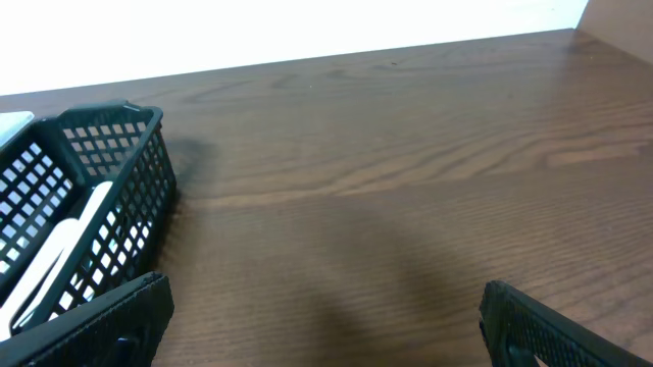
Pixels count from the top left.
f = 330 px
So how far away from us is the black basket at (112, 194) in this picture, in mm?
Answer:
219 millimeters
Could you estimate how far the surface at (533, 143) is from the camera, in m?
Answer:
0.364 meters
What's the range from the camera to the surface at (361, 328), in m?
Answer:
0.227 meters
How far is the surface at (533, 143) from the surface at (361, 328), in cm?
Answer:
28.6 centimeters
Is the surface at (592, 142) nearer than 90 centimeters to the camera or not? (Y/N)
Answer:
Y
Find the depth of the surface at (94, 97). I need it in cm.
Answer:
52.1 centimeters
